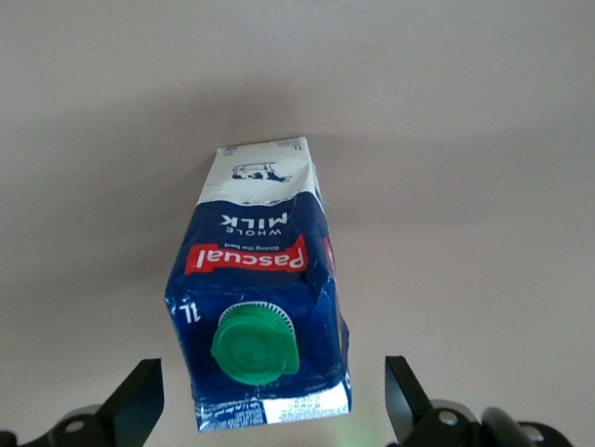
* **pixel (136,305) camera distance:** 38.0cm
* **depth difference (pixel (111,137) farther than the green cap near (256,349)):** 16.0cm
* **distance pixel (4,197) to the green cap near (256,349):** 30.2cm
